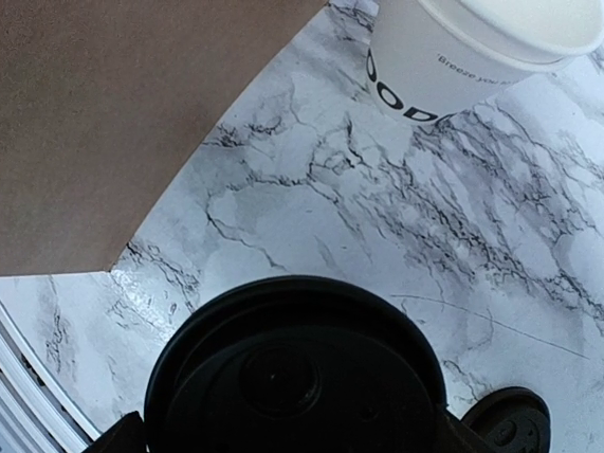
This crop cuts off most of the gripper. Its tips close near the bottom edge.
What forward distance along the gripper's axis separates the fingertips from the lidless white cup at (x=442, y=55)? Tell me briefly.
72 millimetres in the pointing direction.

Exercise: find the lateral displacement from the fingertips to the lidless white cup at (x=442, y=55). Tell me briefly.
From here, 59 millimetres right.

